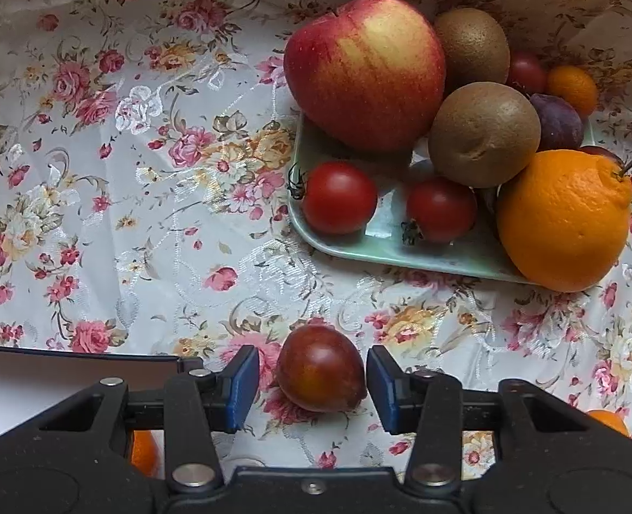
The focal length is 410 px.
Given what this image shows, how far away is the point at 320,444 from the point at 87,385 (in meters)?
0.11

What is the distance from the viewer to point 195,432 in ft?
0.24

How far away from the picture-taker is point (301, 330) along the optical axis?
162 millimetres

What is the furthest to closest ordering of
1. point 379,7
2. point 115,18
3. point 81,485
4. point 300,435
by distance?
point 115,18, point 300,435, point 379,7, point 81,485

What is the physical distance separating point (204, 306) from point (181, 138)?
3.62 inches

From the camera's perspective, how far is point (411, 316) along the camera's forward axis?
187 millimetres

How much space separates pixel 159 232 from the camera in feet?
0.63

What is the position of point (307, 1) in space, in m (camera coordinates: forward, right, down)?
(0.206, -0.005, -0.151)

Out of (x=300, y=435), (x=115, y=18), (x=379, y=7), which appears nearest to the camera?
(x=379, y=7)

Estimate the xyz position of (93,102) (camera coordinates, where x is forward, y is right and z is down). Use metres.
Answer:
(0.210, -0.136, -0.095)

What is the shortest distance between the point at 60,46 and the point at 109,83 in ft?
0.15

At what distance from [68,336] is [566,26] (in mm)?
327

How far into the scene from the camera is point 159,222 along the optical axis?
193mm

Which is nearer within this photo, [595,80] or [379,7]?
[379,7]

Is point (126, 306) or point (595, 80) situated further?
point (595, 80)

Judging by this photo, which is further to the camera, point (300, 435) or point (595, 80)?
point (595, 80)

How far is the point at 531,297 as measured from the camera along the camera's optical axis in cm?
19.3

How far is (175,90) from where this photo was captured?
0.699ft

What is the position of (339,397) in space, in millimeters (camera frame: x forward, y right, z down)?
(151, 9, 55)

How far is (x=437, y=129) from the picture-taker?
6.29 inches

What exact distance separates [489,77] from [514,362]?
0.14 m

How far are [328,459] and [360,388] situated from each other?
44 millimetres

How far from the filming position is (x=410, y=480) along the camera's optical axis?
59 millimetres
